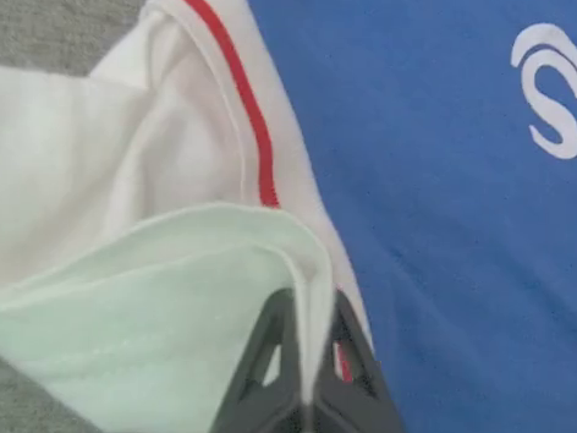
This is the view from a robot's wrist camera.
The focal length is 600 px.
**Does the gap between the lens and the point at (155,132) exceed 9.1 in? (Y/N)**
N

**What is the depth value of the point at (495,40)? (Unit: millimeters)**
It's about 176 mm away.

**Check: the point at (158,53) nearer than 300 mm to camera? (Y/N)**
Y

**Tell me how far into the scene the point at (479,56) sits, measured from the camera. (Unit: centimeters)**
17.3 cm, roughly.

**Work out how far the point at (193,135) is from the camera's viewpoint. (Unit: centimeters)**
Around 13.0 cm.

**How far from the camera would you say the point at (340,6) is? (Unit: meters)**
0.158 m or so.

